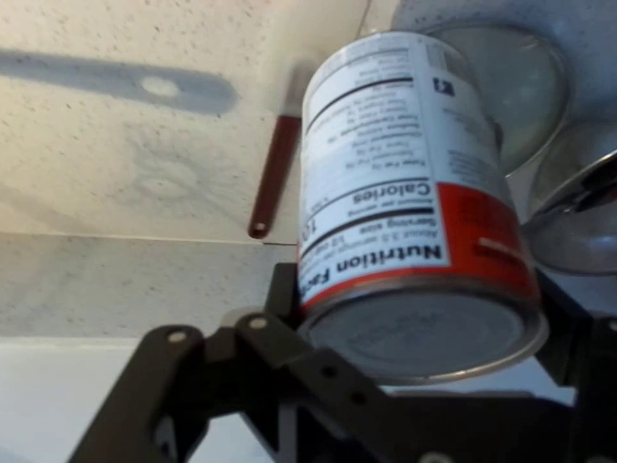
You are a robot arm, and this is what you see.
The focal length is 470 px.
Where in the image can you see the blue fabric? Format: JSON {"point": null}
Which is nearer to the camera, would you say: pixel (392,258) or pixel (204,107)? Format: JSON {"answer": "pixel (392,258)"}
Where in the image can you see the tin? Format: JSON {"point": [376, 154]}
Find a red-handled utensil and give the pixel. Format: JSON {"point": [277, 173]}
